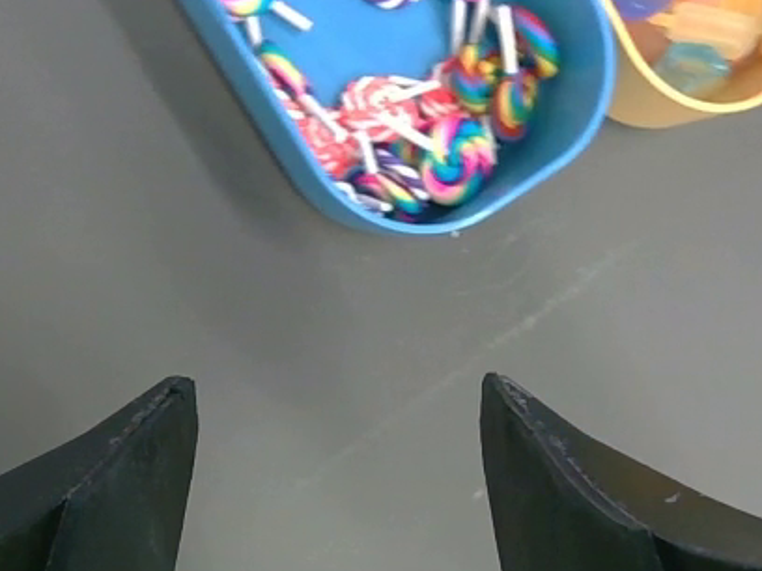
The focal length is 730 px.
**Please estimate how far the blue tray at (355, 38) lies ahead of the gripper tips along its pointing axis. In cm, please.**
It's 13.7 cm.

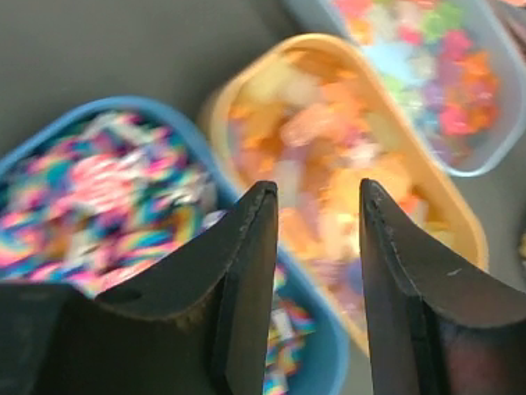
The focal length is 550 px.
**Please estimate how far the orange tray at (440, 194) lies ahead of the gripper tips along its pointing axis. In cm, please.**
It's 10.2 cm.

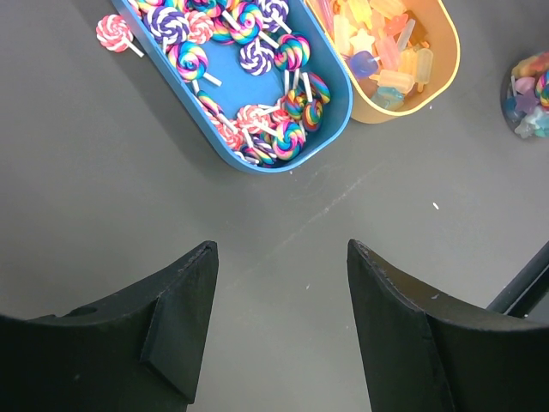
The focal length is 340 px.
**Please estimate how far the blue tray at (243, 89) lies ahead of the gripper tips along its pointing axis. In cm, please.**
It's 14.4 cm.

